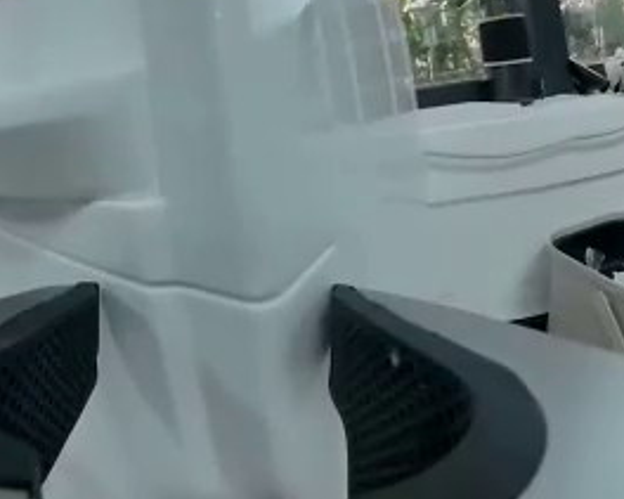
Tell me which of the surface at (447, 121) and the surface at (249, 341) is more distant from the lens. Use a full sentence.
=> Seen from the camera, of the surface at (447, 121) and the surface at (249, 341) the further one is the surface at (447, 121).
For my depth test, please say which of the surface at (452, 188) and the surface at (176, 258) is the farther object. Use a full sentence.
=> Between the surface at (452, 188) and the surface at (176, 258), the one lying at greater depth is the surface at (452, 188).
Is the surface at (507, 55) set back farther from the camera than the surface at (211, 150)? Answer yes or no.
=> yes
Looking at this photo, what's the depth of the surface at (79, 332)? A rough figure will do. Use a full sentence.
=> From the look of it, the surface at (79, 332) is 8 cm from the camera.
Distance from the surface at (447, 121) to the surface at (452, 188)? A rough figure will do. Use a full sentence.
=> The surface at (447, 121) lies at a distance from the surface at (452, 188) of about 11 cm.
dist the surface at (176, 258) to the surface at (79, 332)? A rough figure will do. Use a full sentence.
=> Between the surface at (176, 258) and the surface at (79, 332), the distance is 3 cm.
